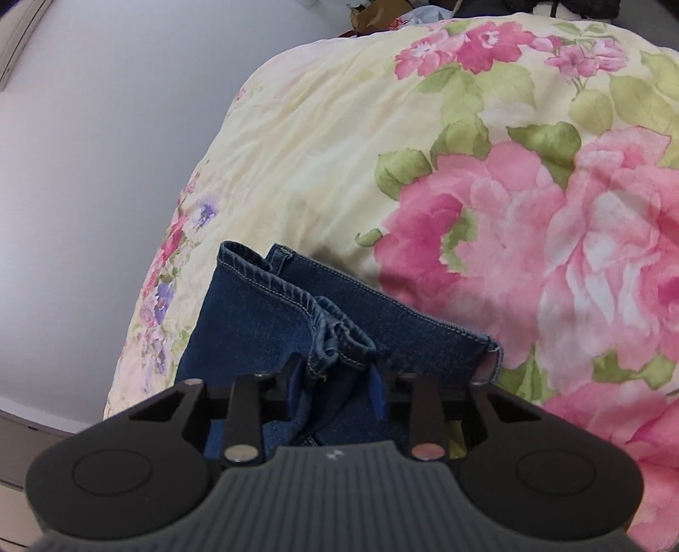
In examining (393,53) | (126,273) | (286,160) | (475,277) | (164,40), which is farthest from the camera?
(126,273)

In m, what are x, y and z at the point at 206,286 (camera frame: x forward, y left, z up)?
(0.384, 0.164, -0.002)

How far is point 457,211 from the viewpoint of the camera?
17.2 cm

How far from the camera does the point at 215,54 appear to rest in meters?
1.276

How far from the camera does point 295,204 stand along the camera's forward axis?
286 millimetres

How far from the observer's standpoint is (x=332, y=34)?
4.848 ft

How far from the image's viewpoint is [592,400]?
3.65 inches

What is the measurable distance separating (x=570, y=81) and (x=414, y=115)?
0.384 ft

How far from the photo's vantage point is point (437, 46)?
0.199 metres

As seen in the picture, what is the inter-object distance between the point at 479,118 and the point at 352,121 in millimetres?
133

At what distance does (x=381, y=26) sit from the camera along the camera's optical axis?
48.67 inches

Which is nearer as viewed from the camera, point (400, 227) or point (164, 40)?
point (400, 227)

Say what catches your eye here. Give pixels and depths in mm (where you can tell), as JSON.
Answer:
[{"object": "bedspread", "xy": [339, 148], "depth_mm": 265}, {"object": "pants", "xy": [271, 322]}]

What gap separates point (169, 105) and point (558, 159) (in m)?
1.792

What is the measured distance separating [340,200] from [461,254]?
0.369ft

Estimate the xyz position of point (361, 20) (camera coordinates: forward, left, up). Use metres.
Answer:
(1.276, -0.140, 1.435)

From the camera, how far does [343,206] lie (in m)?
0.239

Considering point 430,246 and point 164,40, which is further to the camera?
point 164,40
